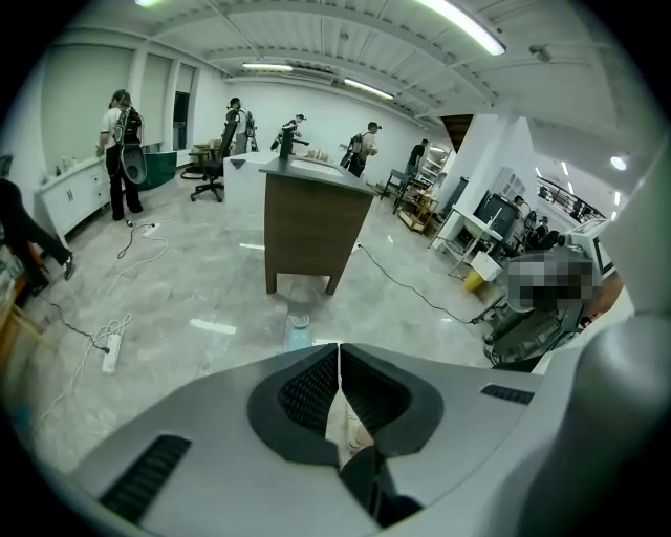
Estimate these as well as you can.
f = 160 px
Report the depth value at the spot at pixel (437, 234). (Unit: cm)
225.9 cm.
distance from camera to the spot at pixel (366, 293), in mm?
1236 mm.
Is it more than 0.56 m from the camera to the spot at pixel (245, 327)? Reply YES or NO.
YES.
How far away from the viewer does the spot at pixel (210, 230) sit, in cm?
124.9 cm.
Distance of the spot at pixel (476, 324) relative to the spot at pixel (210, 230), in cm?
285.9 cm.
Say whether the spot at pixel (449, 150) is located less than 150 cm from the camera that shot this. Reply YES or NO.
NO.
